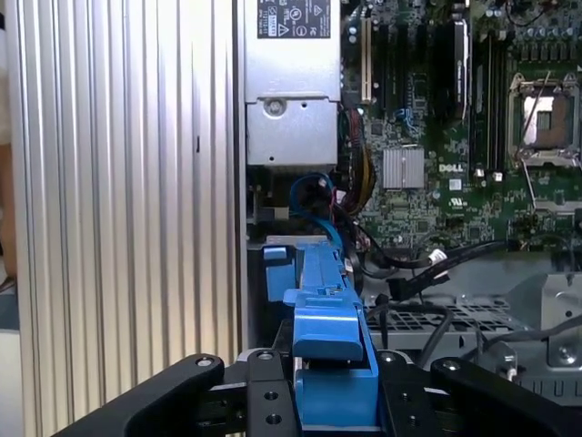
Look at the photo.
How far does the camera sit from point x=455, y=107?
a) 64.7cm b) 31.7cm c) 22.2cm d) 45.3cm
b
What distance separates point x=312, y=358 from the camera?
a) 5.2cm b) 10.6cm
b
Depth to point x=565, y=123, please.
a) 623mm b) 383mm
b
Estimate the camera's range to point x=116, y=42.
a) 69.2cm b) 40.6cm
b
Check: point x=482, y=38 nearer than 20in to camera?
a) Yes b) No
a
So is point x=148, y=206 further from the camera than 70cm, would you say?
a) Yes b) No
b
